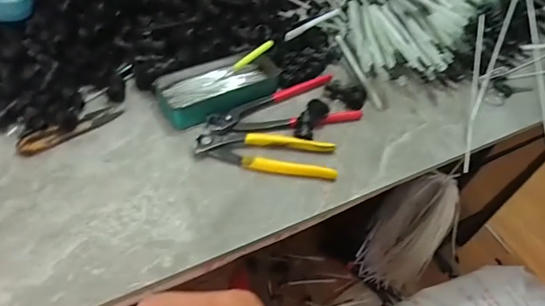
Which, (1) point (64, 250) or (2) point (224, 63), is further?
(2) point (224, 63)

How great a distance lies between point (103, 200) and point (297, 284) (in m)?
0.85

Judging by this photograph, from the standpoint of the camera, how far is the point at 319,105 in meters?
0.50

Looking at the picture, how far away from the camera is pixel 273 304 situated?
3.687ft

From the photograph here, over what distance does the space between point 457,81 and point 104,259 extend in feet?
1.77

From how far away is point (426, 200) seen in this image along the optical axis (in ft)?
2.88

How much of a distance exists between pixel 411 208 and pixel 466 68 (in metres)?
0.43

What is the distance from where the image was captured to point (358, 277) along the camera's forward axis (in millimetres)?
1171

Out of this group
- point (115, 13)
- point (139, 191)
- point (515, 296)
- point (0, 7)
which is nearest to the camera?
point (139, 191)

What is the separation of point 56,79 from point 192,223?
25.6cm

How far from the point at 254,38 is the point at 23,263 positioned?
1.288 feet

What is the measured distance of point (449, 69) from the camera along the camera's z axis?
1.888 ft

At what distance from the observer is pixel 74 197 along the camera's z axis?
0.40 metres

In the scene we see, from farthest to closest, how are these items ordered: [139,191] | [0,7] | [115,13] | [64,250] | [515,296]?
[515,296] → [115,13] → [0,7] → [139,191] → [64,250]

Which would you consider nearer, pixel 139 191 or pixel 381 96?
pixel 139 191

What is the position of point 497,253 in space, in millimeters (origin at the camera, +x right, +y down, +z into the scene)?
(749, 336, 1302)

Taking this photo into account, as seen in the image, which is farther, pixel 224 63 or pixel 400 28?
pixel 400 28

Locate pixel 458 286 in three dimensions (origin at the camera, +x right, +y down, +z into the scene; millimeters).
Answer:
(431, 308, 907)

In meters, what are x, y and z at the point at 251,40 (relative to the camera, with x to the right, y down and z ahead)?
(-0.030, -0.162, 0.564)

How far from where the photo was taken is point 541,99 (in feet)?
1.71

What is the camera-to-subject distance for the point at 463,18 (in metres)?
0.58

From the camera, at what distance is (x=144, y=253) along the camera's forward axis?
0.37 meters

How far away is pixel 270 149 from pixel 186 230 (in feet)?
0.47
